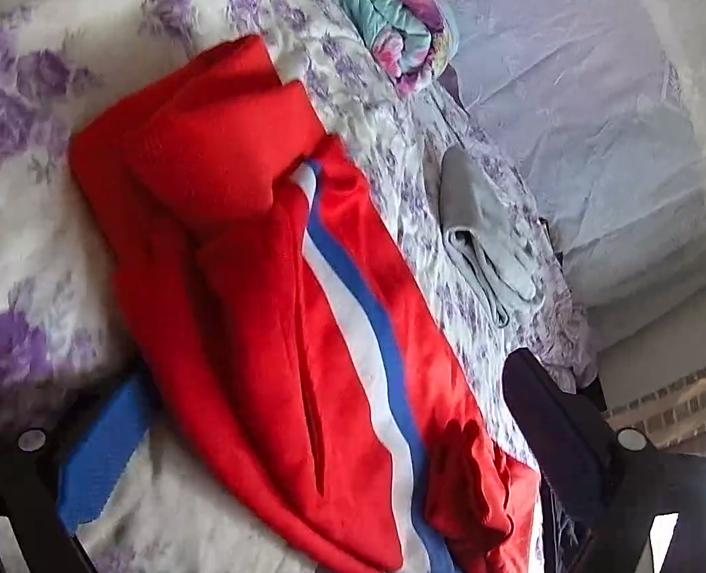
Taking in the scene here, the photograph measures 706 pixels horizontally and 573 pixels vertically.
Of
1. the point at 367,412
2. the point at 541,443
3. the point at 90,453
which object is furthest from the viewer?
the point at 367,412

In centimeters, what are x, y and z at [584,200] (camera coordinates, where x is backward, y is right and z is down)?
(-91.6, 59.5, -20.3)

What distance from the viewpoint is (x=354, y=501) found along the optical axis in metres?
0.16

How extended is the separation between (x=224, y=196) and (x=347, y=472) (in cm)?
12.6

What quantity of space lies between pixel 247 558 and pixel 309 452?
0.164 feet

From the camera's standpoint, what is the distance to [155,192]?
0.296 ft

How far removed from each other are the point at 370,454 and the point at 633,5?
42.76 inches

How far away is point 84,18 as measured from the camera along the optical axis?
95 mm

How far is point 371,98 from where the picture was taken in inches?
14.97

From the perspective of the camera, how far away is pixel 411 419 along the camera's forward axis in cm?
23.4

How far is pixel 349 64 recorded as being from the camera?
0.37 meters

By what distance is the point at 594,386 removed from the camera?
111.4 cm

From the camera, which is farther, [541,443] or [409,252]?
[409,252]

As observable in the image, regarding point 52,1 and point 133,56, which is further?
point 133,56

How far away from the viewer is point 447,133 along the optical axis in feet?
2.58

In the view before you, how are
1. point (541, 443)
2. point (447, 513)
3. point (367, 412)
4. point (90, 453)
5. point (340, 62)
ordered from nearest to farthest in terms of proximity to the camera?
point (90, 453) → point (541, 443) → point (367, 412) → point (447, 513) → point (340, 62)

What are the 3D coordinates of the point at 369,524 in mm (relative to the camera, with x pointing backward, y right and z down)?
(-162, 8, 107)

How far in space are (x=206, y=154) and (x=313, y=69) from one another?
0.802 feet

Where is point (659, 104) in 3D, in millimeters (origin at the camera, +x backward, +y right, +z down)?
(-758, 795, -429)

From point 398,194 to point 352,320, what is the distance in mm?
236

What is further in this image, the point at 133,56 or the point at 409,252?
the point at 409,252

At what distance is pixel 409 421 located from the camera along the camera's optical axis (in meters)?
0.23

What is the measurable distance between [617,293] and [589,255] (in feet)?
0.66
